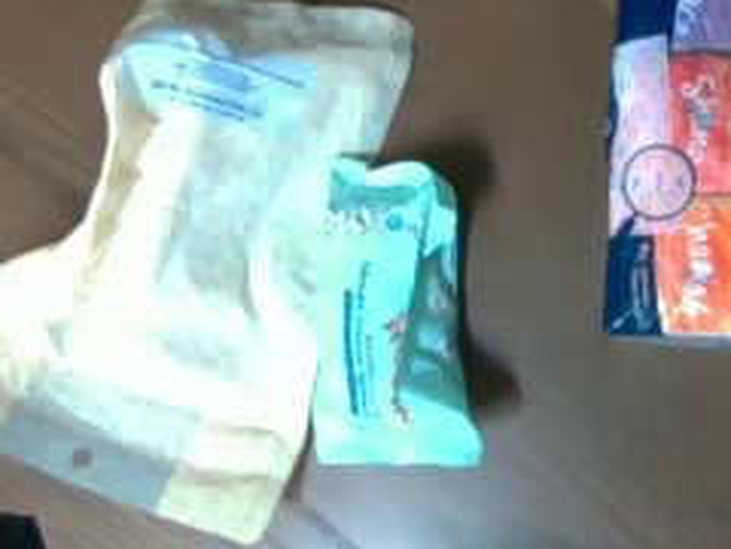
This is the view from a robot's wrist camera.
measured depth of the tissue pack near (x=711, y=10): 348 mm
measured depth of the small teal sachet near (x=391, y=312): 387 mm
measured depth of the beige pouch near (x=162, y=269): 413 mm
measured depth of the surface at (x=287, y=321): 428 mm
measured depth of the surface at (x=625, y=523): 405 mm
measured depth of the surface at (x=187, y=227): 412 mm
measured depth of the surface at (x=561, y=544): 410 mm
